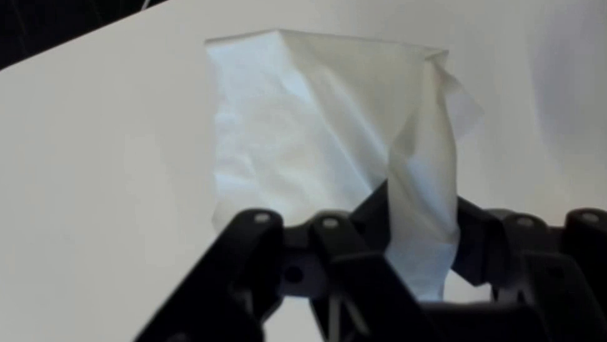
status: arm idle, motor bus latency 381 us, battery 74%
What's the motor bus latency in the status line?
Motor bus latency is 381 us.
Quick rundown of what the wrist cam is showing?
A creased, thin white sheet, like a napkin or cloth, lies on a pale surface with black gripper fingers at its lower end.
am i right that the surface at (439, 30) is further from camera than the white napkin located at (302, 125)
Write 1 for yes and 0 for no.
1
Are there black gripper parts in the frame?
Yes, along the bottom.
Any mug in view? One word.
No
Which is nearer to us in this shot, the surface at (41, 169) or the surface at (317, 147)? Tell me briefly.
That's the surface at (317, 147).
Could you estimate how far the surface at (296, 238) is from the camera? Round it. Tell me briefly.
Maybe 0.13 m.
